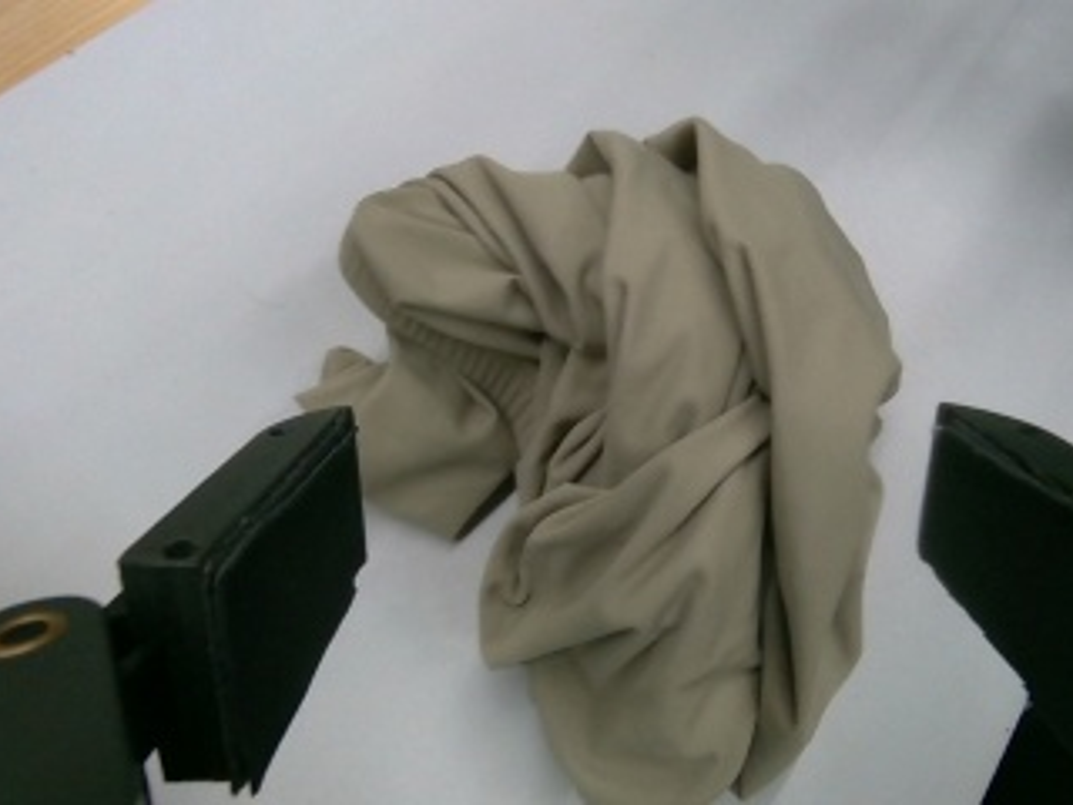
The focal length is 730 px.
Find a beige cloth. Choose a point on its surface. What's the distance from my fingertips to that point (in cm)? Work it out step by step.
Where the fingertips would meet: pixel (629, 451), depth: about 11.4 cm
Beige cloth: pixel (642, 363), depth: about 17.4 cm
Forward = object depth - fingertip depth = 17.4 - 11.4 = 6.0 cm
Right of the fingertips: about 0.8 cm
Down from the fingertips: about -1.7 cm
Distance = sqrt(forward^2 + right^2 + down^2) = sqrt(6.0^2 + 0.8^2 + (-1.7)^2) = 6.3 cm
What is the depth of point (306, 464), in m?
0.08
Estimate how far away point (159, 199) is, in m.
0.32
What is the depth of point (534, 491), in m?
0.23
